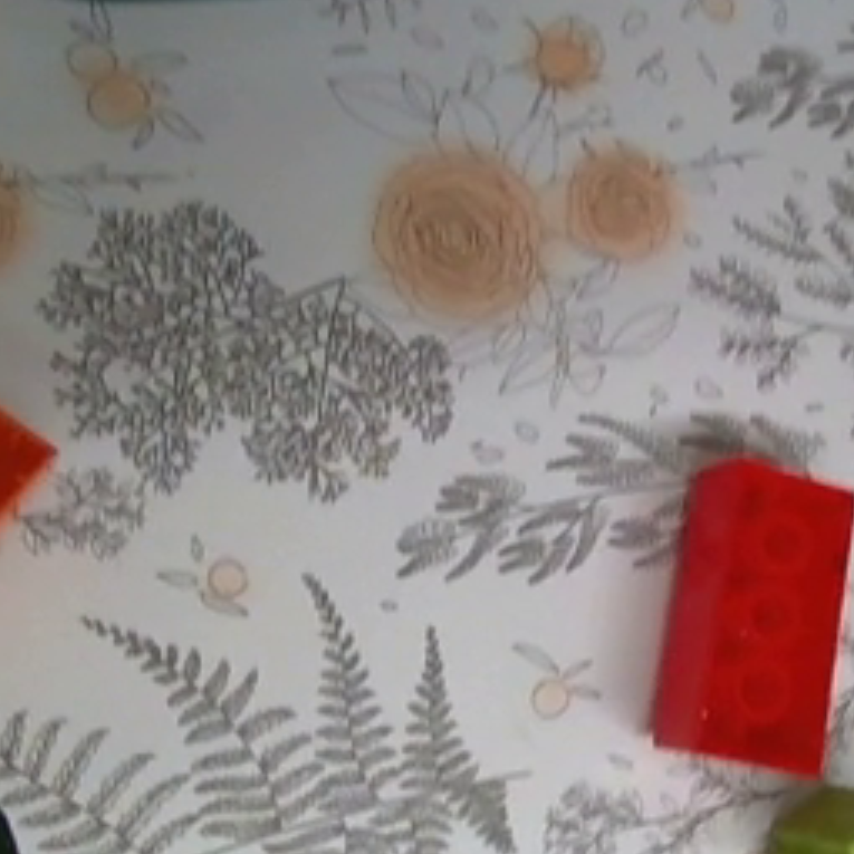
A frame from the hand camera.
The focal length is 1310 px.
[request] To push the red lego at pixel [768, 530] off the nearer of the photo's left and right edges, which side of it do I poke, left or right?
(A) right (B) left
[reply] B
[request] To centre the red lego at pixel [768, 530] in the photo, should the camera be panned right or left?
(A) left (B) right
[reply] B
